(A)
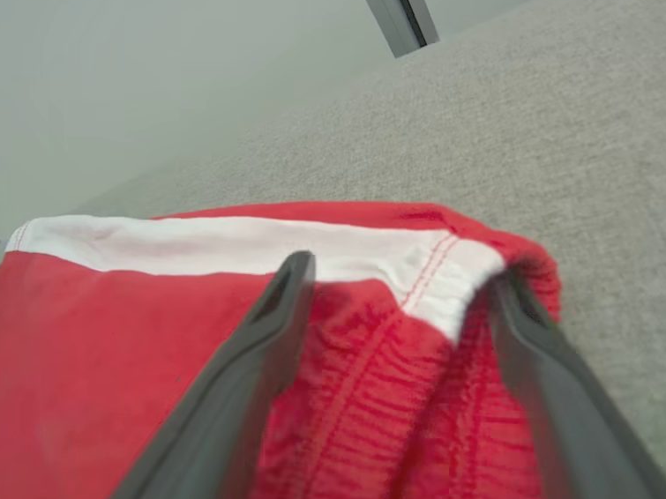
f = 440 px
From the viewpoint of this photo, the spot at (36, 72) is 68.3 centimetres away.
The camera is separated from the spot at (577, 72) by 15.8 centimetres.
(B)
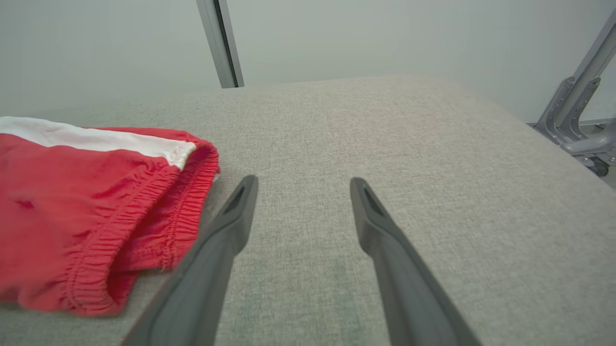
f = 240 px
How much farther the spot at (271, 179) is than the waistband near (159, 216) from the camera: 4.6 centimetres.
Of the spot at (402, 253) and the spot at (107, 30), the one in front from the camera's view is the spot at (402, 253).
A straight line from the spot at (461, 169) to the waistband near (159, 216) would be 23.1 centimetres long.
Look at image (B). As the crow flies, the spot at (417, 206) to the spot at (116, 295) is 19.7 centimetres.
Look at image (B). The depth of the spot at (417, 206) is 17.0 centimetres.
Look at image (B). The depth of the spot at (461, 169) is 19.6 centimetres.
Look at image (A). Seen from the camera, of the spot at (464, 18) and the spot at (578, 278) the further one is the spot at (464, 18).
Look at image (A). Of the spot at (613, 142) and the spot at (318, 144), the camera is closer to the spot at (613, 142).
